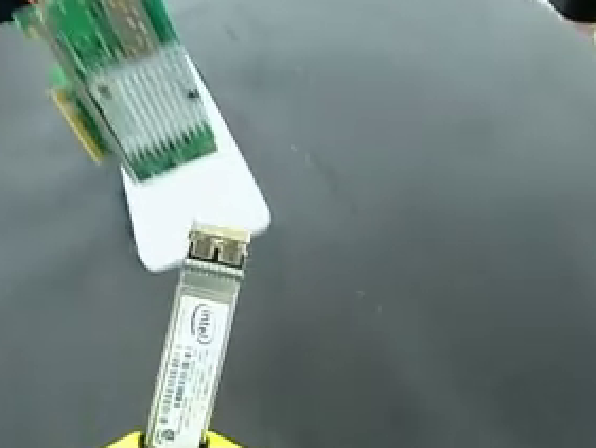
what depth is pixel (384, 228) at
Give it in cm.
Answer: 24.7cm.
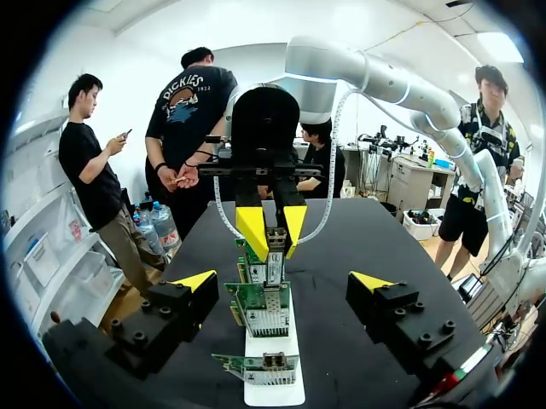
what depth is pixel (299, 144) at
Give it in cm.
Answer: 239.8cm.
